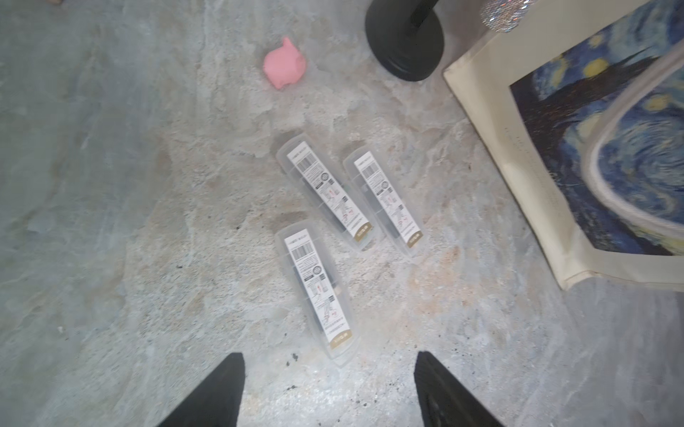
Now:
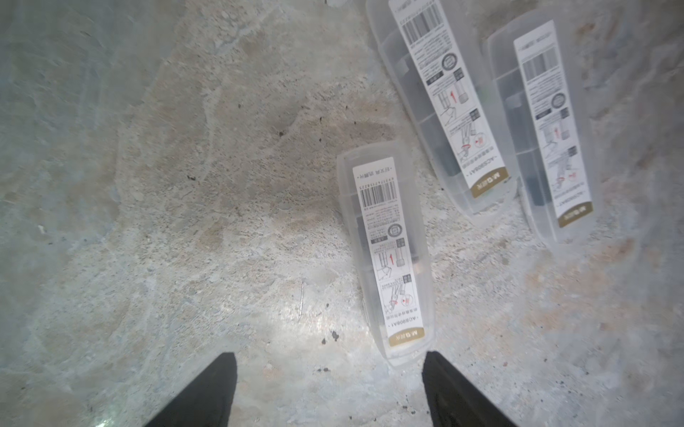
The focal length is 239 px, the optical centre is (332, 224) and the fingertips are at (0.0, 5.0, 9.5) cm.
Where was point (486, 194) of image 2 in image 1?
[364, 238]
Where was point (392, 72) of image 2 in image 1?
[297, 184]
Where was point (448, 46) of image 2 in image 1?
[322, 170]
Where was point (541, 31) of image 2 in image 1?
[366, 156]
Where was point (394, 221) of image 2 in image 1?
[315, 264]
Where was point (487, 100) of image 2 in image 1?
[351, 190]
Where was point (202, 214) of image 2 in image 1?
[188, 289]
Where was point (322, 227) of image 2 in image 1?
[273, 280]
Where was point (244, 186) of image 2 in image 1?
[216, 264]
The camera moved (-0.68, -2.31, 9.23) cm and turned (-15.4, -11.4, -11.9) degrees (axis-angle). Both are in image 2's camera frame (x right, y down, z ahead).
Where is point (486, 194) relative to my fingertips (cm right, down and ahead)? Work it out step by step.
Match in image 1: (364, 238)
Lens distortion: small
Corrected for the turn = (364, 238) rotated by (15.4, 11.4, 11.9) degrees = (418, 184)
Disparity in x = 418 - 486 = -68 px
Pixels from centre = 418 - 332 = 86 px
Depth = (focal length * move right - pixels from centre * move ahead) / disparity = (239 * (-0.68) - 86 * 9.23) / (-68) = (-162.52 - 793.78) / (-68) = -956.3 / (-68) = 14.1 cm
Right of the camera: about 9.2 cm
Down from the camera: about -1.6 cm
Offset = (right, down, depth) - fingertips = (9.2, -1.6, 14.1) - (0.0, 5.0, 9.5) = (9.2, -6.6, 4.6) cm
Between the fingers? no
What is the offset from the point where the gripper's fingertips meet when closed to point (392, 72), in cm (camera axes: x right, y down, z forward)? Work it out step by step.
Match in image 1: (297, 184)
Lens distortion: small, but non-square pixels can throw off triangulation
Depth: about 13.4 cm
Right of the camera: about 3.4 cm
Down from the camera: about -8.0 cm
Offset = (right, down, depth) - fingertips = (3.4, -8.0, 13.4) - (0.0, 5.0, 9.5) = (3.4, -13.0, 3.9) cm
Between the fingers? no
